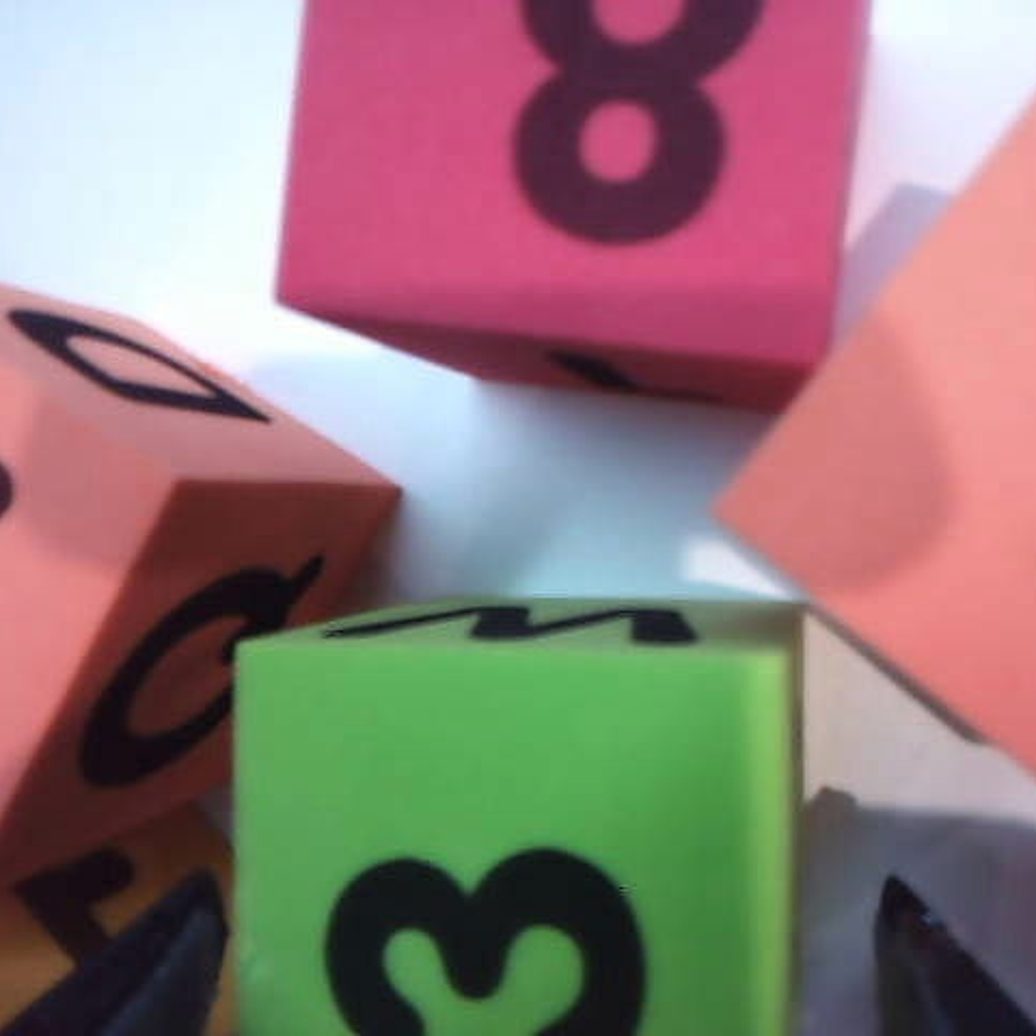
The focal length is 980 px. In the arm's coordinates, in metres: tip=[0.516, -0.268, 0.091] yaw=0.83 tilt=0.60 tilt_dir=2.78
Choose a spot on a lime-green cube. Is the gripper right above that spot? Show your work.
Lime-green cube: pixel (516, 829)
Spot straight below the gripper: (542, 913)
Offset right in the picture ≈ 0.001 m
Offset up in the picture ≈ 0.011 m
Picture right, in the arm's axes = (cos(yaw), sin(yaw)) = (cos(0.83), sin(0.83)) = (0.675, 0.738)
Picture up, in the arm's axes = (-sin(yaw), cos(yaw)) = (-0.738, 0.675)
Move = offset right * picture right + offset up * picture up = 0.001 * (0.675, 0.738) + 0.011 * (-0.738, 0.675) = (-0.007, 0.008) m
New position = tip + move = (0.516, -0.268) + (-0.007, 0.008) = (0.509, -0.260) m
Length of the move = sqrt((-0.007)^2 + 0.008^2) = 0.011 m
Lined up (within 0.02 m)? 0.011 < 0.02, so yes
